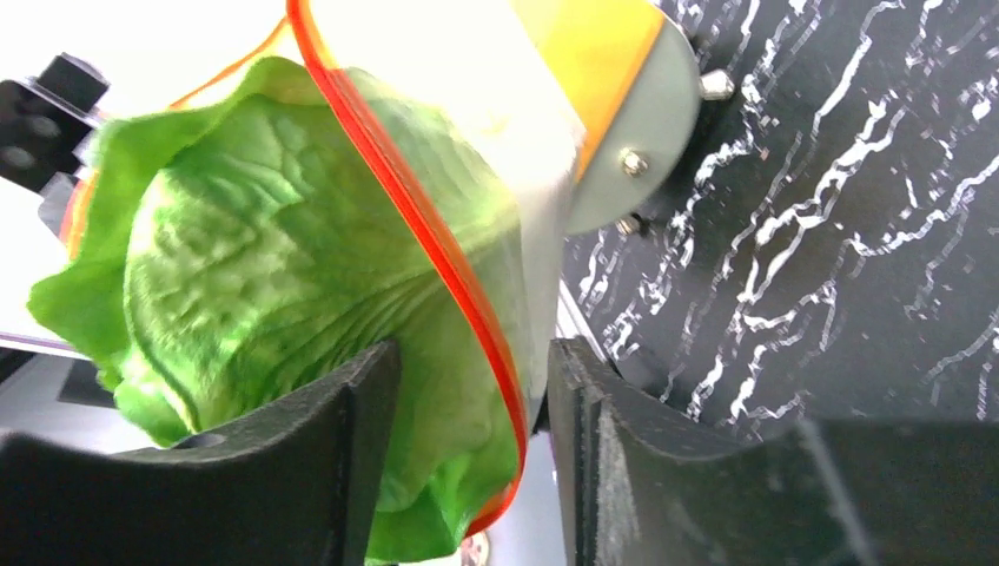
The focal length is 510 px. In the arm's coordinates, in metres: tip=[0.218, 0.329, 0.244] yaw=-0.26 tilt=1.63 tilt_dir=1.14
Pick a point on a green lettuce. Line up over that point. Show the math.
Green lettuce: at (251, 268)
Where the gripper would land: (471, 347)
Error right in the picture ≈ 0.006 m, after correcting for the viewing angle (in raw pixels, the point is left of the landing spot)
Error up in the picture ≈ 0.003 m
Picture right, in the arm's axes = (cos(yaw), sin(yaw)) = (cos(-0.26), sin(-0.26)) = (0.966, -0.257)
Picture up, in the arm's axes = (-sin(yaw), cos(yaw)) = (0.257, 0.966)
Move = error right · picture right + error up · picture up = 0.006 · (0.966, -0.257) + 0.003 · (0.257, 0.966) = (0.007, 0.001) m
New position = tip + move = (0.218, 0.329) + (0.007, 0.001) = (0.225, 0.330) m
Distance to move = √(0.007² + 0.001²) = 0.007 m
Lined up to begin with (within 0.02 m)? 0.007 < 0.02, so yes
